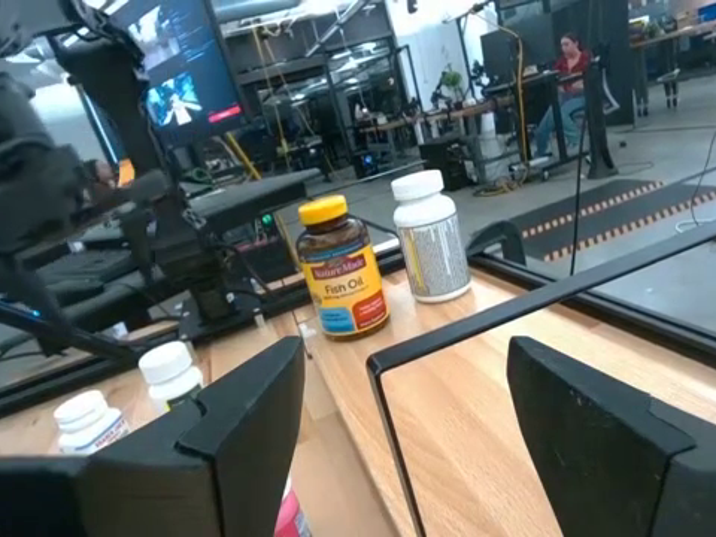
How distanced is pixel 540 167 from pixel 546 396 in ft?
14.324

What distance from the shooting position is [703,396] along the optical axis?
0.328 meters

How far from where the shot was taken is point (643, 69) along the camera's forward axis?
4270 mm

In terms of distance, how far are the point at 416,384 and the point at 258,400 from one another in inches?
12.84

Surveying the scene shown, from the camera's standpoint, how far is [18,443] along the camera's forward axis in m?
0.584

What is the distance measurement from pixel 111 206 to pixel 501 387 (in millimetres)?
355

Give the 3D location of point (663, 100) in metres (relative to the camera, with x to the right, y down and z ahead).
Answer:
(2.986, -1.641, 4.622)

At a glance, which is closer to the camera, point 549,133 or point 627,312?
point 627,312

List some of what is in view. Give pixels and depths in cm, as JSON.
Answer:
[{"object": "person", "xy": [570, 60], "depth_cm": 358.9}]

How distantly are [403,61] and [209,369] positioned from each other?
4.480 meters

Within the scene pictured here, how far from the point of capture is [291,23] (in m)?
4.486

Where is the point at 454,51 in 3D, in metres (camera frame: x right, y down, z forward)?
(0.879, -1.974, 4.362)

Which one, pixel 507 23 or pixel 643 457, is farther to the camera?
pixel 507 23

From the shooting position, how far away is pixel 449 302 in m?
0.518

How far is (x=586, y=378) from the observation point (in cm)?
8.1

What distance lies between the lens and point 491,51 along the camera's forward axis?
3904mm

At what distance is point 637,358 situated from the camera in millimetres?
387

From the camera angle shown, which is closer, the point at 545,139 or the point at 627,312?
the point at 627,312
